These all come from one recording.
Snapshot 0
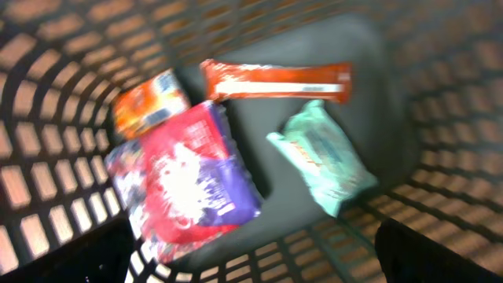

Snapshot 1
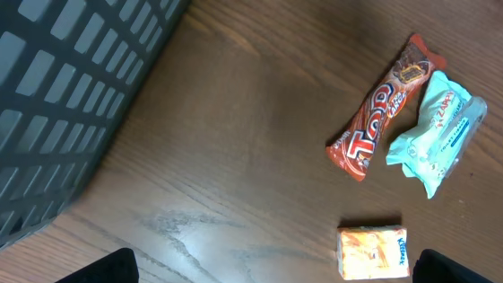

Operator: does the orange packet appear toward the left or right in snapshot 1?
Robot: right
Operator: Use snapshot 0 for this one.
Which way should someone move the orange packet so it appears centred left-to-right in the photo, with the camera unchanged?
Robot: right
